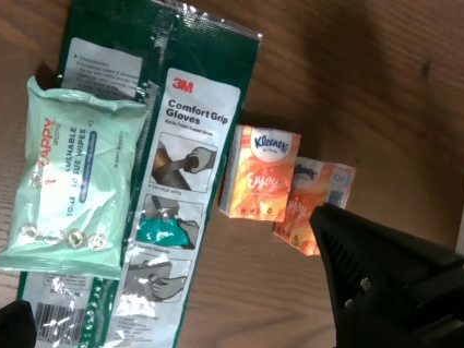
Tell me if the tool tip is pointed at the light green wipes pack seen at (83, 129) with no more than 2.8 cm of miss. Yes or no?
no
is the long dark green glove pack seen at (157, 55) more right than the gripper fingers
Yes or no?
no
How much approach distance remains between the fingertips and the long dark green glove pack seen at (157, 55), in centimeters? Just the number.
19.9
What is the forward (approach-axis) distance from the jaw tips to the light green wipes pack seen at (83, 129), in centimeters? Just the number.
15.1
